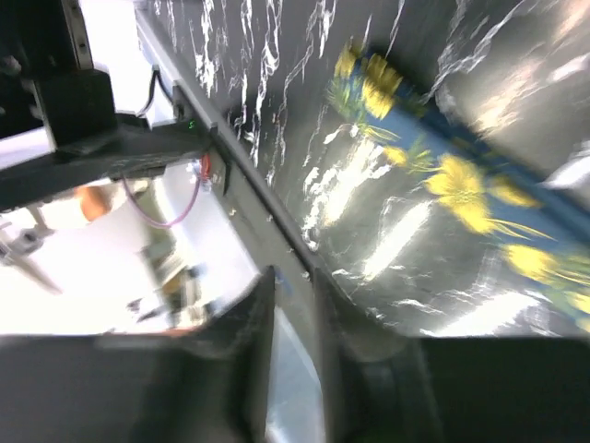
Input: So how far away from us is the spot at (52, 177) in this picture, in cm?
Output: 19.8 cm.
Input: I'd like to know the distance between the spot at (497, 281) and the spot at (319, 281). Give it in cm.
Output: 13.8 cm.
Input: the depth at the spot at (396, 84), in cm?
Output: 21.3 cm.
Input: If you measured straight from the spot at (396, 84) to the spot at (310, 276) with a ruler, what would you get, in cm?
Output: 24.4 cm.
